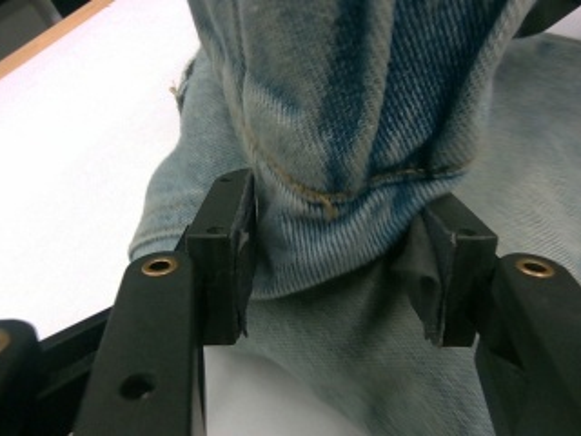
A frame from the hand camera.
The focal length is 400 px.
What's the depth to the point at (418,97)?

82 mm

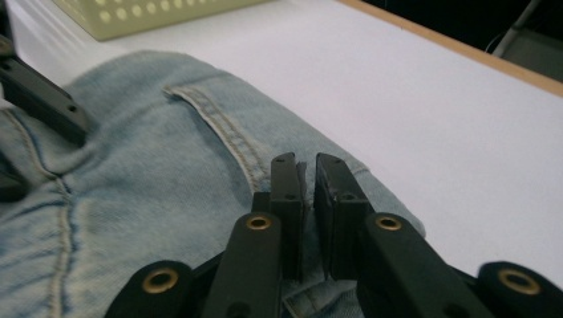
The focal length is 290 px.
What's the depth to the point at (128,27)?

283 mm

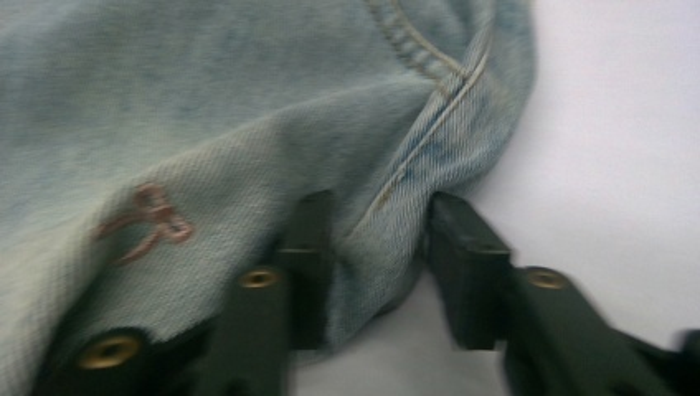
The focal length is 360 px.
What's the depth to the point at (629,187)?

124 mm

